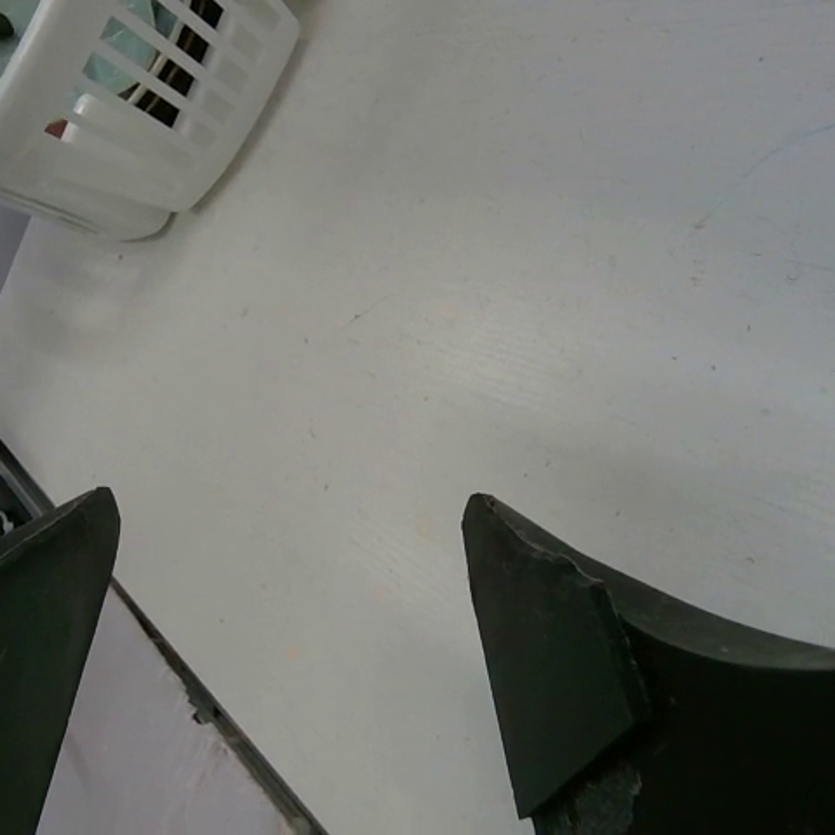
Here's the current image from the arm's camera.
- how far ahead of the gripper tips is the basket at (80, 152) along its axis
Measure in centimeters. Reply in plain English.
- Counting only the direction the gripper points, the basket at (80, 152) is ahead of the jaw tips by 32.4 cm.
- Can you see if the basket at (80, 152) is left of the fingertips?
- yes
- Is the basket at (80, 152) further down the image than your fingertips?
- No.
